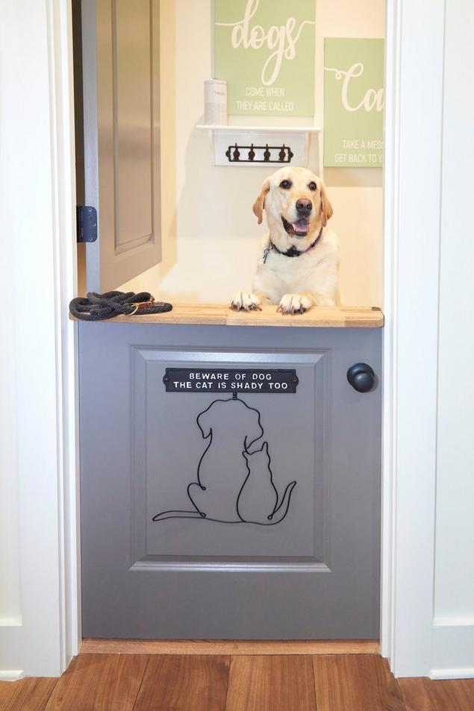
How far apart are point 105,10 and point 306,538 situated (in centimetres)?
139

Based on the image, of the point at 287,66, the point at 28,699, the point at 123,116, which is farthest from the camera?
the point at 287,66

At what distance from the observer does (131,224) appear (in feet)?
7.57

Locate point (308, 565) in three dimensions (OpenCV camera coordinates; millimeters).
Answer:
(181, 529, 2018)

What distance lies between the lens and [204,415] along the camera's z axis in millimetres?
1984

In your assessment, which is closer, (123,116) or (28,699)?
(28,699)

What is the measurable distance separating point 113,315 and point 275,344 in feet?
1.31

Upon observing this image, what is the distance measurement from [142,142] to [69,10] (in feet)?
2.22

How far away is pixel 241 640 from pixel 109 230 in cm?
109

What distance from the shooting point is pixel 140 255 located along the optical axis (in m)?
2.43

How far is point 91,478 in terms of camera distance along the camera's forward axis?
2.00 meters

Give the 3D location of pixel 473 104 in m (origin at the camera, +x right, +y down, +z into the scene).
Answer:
(0.53, -0.56, 1.79)

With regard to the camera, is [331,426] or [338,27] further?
[338,27]

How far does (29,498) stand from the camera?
6.21 ft

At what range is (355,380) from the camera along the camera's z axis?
1930mm

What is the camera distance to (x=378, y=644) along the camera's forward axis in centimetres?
202

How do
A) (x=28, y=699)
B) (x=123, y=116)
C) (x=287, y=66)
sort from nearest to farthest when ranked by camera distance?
(x=28, y=699)
(x=123, y=116)
(x=287, y=66)

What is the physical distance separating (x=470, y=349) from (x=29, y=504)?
3.61ft

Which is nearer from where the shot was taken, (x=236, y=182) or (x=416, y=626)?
(x=416, y=626)

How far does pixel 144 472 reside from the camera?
2004mm

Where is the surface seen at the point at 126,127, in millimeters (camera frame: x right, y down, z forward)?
(-306, -632, 2213)

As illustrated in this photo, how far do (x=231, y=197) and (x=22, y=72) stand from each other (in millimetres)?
1817

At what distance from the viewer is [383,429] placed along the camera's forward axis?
196 cm
